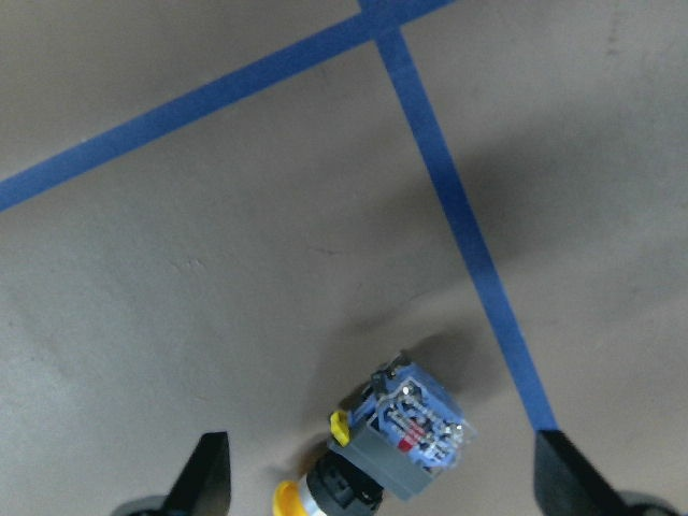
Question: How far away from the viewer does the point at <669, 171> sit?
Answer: 18.5 cm

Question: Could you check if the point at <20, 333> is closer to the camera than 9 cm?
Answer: no

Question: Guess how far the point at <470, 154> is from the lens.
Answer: 18.4 cm

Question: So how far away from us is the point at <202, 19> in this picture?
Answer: 17.7 cm

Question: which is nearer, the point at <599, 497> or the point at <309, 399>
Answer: the point at <599, 497>

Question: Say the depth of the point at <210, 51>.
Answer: 17.9 cm

